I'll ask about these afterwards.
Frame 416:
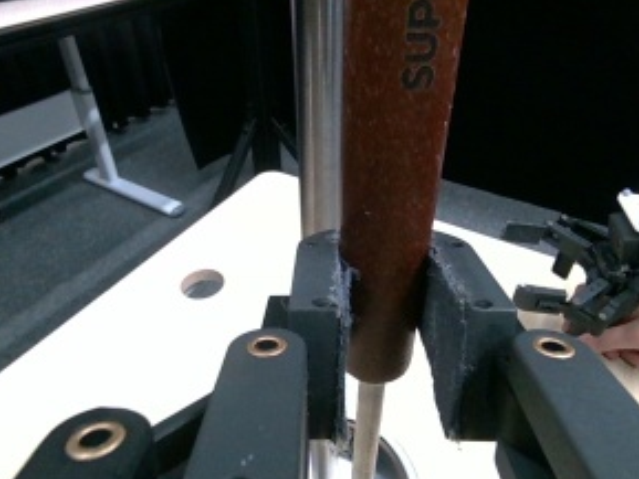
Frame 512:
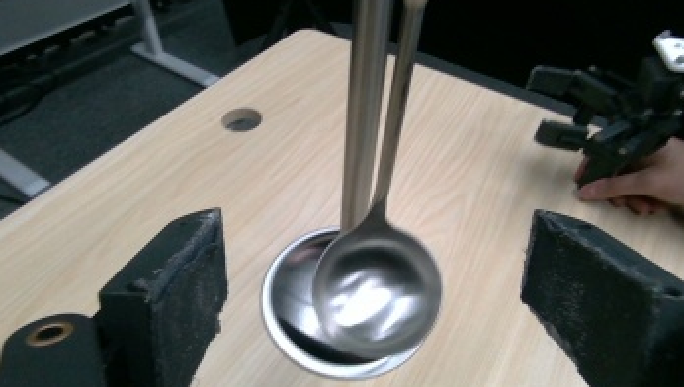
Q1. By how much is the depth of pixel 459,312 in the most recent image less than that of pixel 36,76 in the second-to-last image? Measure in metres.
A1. 1.40

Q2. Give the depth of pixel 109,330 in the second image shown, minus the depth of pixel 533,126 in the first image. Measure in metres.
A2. -1.12

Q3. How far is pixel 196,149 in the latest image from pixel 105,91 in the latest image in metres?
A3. 1.51

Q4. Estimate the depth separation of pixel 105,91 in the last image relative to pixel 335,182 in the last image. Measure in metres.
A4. 1.27

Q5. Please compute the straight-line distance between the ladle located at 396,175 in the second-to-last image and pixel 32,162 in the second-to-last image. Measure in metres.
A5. 2.41

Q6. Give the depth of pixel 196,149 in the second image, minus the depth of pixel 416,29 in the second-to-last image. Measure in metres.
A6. 0.43

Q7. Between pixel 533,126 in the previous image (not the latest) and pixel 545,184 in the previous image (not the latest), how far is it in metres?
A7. 0.16

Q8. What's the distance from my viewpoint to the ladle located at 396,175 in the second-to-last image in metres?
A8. 0.08

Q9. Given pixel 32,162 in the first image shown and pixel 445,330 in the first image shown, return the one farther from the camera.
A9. pixel 32,162 in the first image shown

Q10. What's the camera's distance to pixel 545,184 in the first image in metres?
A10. 1.25

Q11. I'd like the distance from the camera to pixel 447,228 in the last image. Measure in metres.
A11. 0.43

